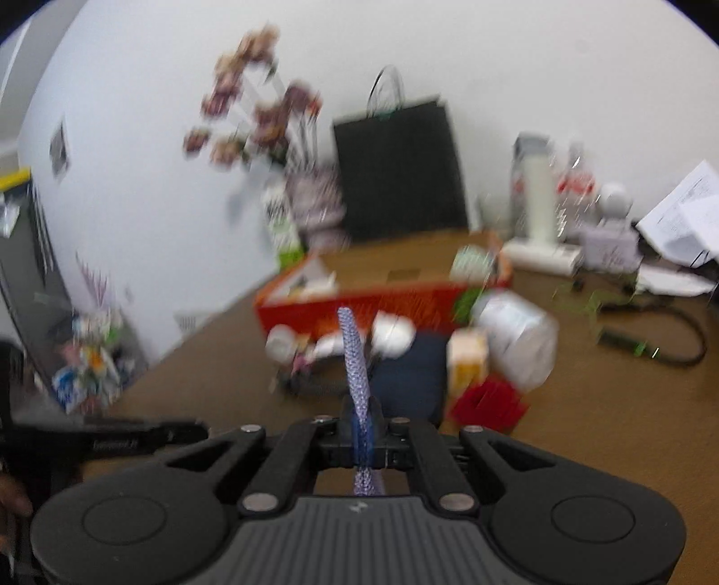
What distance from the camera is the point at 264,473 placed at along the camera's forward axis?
0.065m

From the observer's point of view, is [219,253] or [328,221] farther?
[219,253]

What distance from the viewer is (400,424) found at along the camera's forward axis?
10.0cm

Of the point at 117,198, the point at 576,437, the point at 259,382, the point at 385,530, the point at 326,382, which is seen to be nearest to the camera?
the point at 385,530

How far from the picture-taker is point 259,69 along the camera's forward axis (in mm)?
688

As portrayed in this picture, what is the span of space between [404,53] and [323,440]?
80.8 centimetres

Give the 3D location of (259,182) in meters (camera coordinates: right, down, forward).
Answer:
(-0.295, -0.409, 0.874)

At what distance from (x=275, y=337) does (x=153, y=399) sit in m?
0.213

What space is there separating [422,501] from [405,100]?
794 millimetres

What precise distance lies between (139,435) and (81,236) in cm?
209.1

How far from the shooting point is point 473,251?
482 millimetres

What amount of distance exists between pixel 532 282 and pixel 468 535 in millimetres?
502

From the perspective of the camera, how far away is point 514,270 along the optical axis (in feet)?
1.726

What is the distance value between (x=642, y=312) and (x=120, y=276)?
195.2cm

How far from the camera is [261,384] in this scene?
1.275 feet

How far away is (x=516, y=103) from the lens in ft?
1.786

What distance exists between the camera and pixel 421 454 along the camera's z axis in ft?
0.251

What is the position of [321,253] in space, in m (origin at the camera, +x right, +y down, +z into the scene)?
(-0.075, -0.135, 0.624)

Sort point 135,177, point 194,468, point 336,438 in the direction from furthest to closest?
point 135,177
point 336,438
point 194,468

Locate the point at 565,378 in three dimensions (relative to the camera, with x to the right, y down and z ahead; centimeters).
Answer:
(19.6, 5.2, 27.5)

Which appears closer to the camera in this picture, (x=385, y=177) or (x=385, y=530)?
(x=385, y=530)

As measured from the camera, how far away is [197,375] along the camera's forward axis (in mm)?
442

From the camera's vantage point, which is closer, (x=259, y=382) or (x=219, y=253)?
(x=259, y=382)
